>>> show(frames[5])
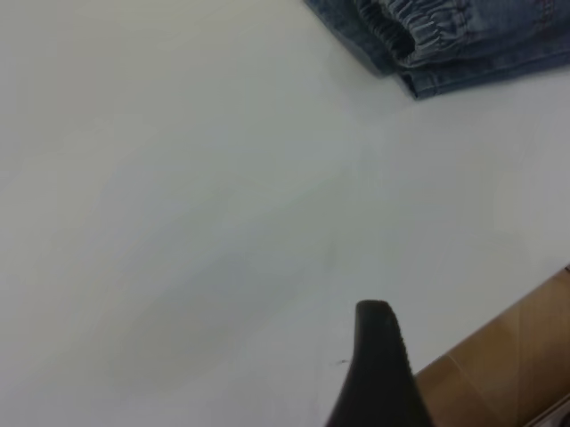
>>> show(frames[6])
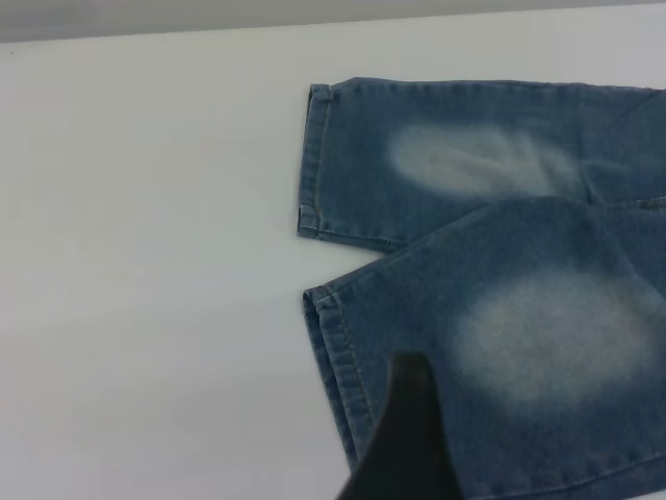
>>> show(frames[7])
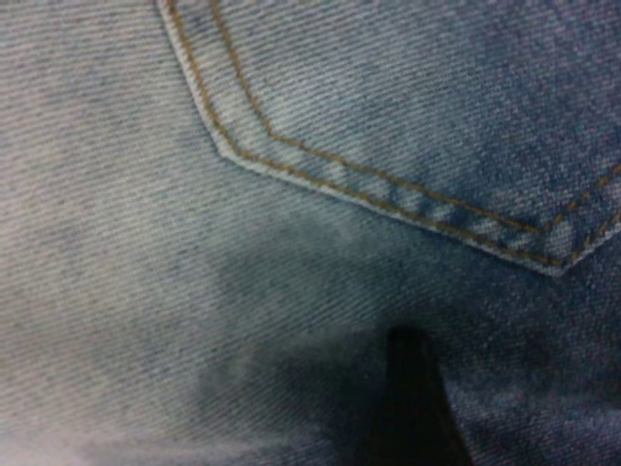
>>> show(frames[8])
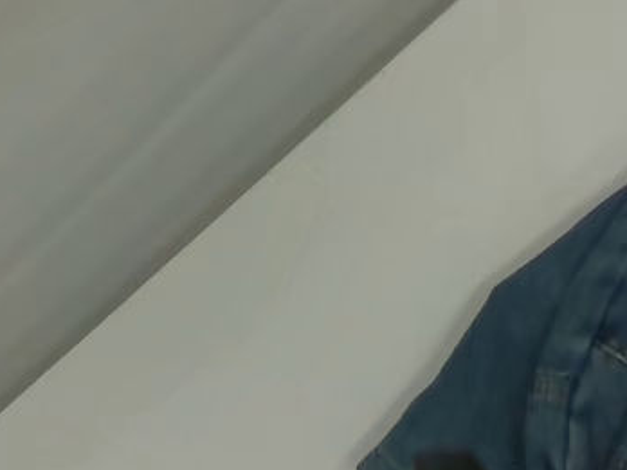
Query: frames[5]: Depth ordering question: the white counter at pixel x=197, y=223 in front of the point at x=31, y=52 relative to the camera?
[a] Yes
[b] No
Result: [a] Yes
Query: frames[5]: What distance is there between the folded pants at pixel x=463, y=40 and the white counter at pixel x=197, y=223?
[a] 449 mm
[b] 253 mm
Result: [b] 253 mm
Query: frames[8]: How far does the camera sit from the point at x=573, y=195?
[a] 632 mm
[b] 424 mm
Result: [a] 632 mm
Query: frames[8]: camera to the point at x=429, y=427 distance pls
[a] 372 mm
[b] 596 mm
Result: [b] 596 mm
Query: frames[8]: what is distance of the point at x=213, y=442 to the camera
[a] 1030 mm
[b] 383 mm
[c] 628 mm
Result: [c] 628 mm
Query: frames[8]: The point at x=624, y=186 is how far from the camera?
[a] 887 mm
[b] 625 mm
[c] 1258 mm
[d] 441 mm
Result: [b] 625 mm
